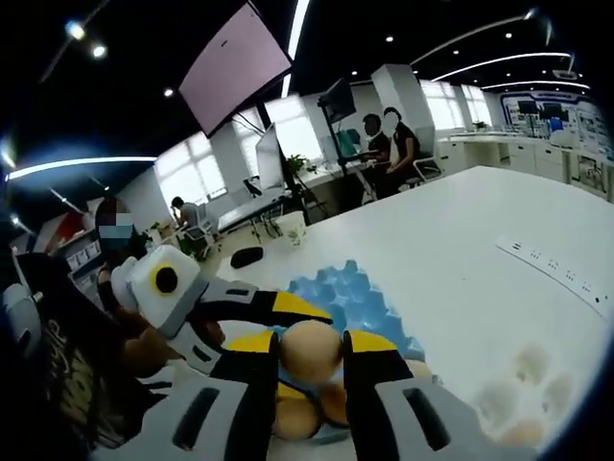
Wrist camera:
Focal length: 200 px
distance between the blue moulded egg tray @ 350,293 and the smooth tan egg @ 310,350 (millimetres): 165
the smooth tan egg @ 310,350-the blue moulded egg tray @ 350,293 closer to camera: smooth tan egg
closer to camera (point 195,189 vs point 206,108): point 206,108
depth at point 318,366 (millimetres): 92
depth reading for point 399,83 (millimetres): 2889
point 198,145 observed depth (millimetres): 3861
point 186,229 compared to point 339,324, nearer: point 339,324
distance point 186,229 to point 399,83 (millimetres): 5054
